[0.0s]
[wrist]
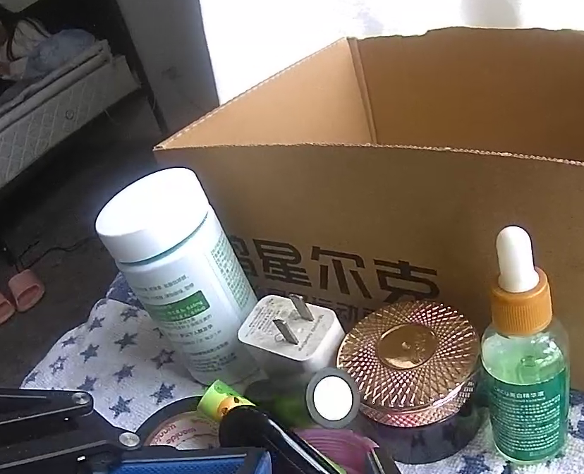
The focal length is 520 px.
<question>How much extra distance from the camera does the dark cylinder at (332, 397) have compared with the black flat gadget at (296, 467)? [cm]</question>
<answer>2.6 cm</answer>
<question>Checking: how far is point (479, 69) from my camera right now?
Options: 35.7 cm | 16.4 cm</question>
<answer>35.7 cm</answer>
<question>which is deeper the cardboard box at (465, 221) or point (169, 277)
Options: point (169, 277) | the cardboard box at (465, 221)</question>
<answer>point (169, 277)</answer>
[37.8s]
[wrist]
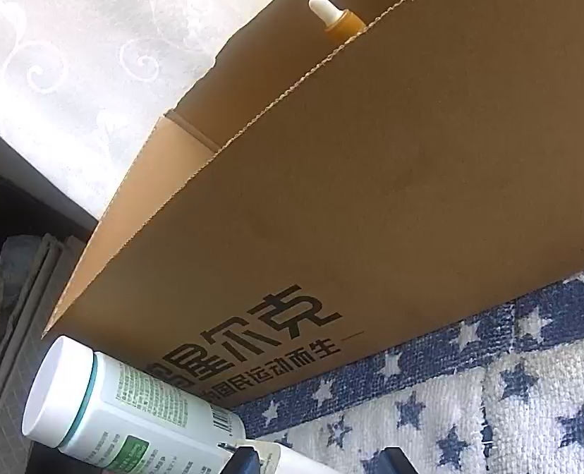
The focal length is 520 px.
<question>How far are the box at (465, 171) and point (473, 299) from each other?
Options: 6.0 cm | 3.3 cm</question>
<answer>6.0 cm</answer>
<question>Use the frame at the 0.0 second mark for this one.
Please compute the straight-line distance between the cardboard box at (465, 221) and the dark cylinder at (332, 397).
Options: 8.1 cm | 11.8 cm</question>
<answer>8.1 cm</answer>
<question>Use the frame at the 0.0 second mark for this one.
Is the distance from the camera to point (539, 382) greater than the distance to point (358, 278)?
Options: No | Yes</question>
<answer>No</answer>
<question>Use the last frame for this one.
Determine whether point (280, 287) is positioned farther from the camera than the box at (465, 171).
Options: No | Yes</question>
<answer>Yes</answer>
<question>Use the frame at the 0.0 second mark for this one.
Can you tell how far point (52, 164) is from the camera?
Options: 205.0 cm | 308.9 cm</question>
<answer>205.0 cm</answer>
